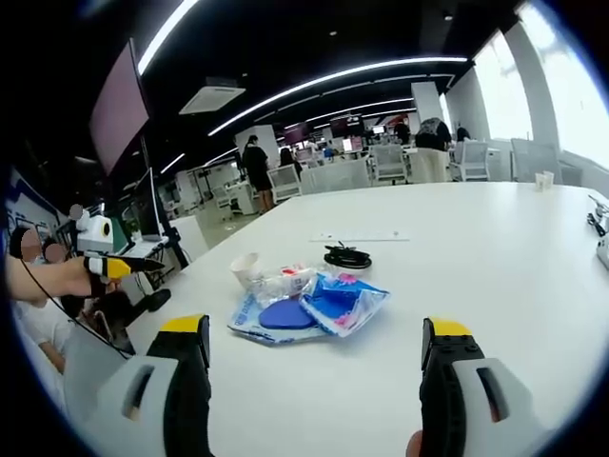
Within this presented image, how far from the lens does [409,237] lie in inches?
19.29

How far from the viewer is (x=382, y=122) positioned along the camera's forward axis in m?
5.033

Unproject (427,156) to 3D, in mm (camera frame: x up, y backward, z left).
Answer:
(941, -2103, -1430)

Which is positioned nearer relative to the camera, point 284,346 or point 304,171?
point 284,346

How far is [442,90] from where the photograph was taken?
3.840 meters

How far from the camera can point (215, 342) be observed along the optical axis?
30.4 cm

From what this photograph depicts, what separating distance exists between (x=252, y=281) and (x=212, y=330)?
0.458ft

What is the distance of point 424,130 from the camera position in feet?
6.498

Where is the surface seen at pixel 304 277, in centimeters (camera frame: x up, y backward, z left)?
(-8.7, -37.4, 1.7)

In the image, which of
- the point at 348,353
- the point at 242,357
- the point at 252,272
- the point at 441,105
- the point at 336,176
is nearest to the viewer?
the point at 348,353

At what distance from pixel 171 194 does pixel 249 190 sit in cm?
273.2

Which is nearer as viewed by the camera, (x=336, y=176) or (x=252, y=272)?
(x=252, y=272)

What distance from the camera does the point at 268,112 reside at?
494.1 cm

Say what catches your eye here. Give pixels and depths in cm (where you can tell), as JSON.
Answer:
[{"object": "white paper cup", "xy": [248, 269], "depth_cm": 38.4}, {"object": "white table", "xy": [477, 248], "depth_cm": 34.9}, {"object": "white power strip", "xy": [362, 236], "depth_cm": 56.4}, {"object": "coiled black cable", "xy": [345, 255]}, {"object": "clear wrapped pack", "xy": [284, 282]}]

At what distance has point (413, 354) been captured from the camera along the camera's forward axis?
0.207m

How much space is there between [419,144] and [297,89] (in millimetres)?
2968

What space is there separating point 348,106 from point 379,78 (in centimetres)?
135.3

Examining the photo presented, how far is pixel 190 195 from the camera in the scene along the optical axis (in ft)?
16.275
